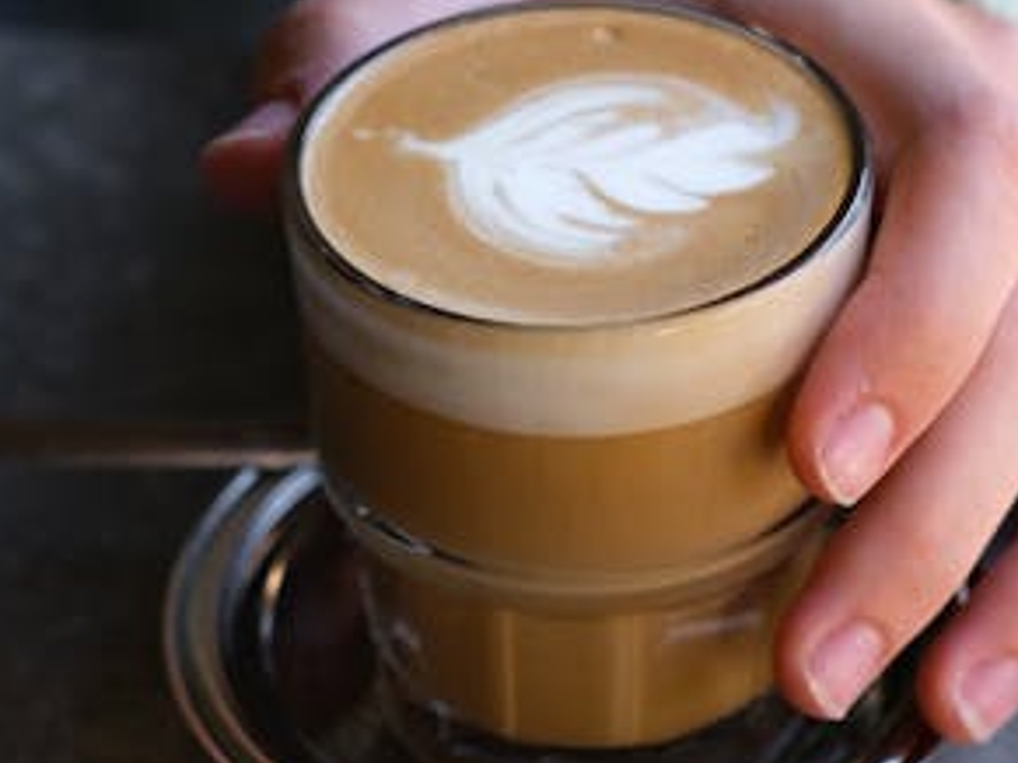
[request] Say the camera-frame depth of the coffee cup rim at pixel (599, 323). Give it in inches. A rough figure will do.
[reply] About 24 inches
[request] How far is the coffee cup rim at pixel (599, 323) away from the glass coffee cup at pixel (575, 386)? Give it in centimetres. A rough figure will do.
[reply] About 1 centimetre
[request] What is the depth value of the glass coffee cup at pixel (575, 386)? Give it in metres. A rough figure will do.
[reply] About 0.61 metres
